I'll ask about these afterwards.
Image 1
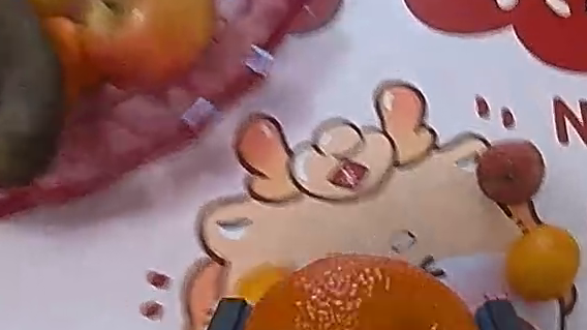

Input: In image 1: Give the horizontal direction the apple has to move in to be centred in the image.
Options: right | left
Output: right
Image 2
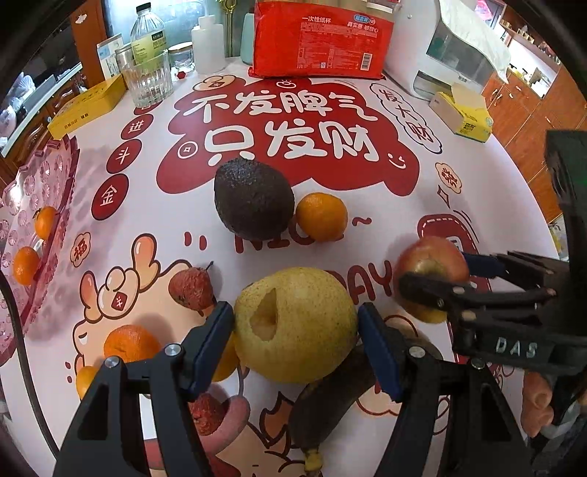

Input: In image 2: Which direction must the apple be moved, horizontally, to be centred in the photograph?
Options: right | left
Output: left
